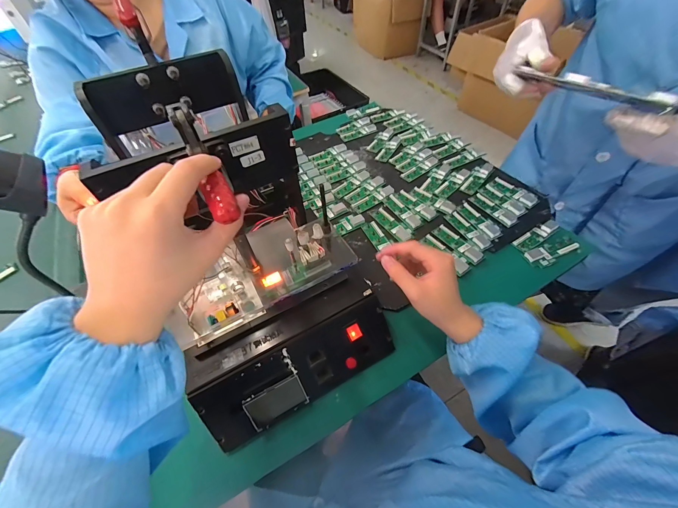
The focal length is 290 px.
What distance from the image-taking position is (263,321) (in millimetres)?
387

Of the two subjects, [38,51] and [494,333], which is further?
[38,51]

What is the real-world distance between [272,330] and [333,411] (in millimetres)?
143

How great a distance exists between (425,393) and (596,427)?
31.8 cm

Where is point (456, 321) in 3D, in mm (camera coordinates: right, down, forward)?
(139, 80, 350)

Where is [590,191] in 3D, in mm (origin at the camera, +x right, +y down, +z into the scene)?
(526, -131, 615)

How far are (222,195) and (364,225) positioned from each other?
386 mm

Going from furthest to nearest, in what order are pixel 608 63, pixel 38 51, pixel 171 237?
pixel 38 51, pixel 608 63, pixel 171 237

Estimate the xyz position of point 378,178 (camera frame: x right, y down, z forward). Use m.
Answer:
(0.088, -0.169, 0.659)

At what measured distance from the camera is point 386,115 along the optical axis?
2.733 feet

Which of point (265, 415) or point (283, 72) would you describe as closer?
point (265, 415)

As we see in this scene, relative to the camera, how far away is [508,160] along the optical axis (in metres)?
0.80

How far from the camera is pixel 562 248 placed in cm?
53.3

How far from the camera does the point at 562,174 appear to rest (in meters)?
0.63

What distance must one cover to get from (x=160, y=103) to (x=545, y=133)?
2.448ft

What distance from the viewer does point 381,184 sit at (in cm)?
65.2

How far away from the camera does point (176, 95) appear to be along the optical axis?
44.7cm

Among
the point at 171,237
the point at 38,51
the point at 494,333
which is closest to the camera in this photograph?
the point at 171,237

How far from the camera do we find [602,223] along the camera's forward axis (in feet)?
2.15

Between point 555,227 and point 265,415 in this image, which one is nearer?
point 265,415

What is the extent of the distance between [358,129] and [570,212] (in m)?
0.55

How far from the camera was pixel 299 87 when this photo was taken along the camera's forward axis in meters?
1.27

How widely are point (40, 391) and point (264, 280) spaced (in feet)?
0.82
